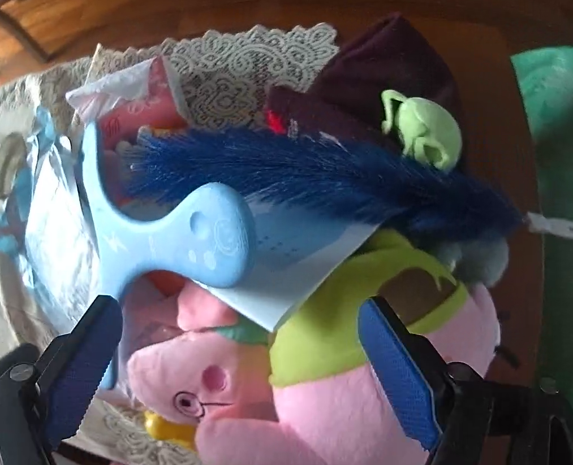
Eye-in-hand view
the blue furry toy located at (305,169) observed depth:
23.0 centimetres.
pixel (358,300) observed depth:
18.8 centimetres.
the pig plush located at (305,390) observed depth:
17.3 centimetres.
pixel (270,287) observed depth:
19.2 centimetres.
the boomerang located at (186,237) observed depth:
18.6 centimetres.
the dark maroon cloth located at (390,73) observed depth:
28.0 centimetres.
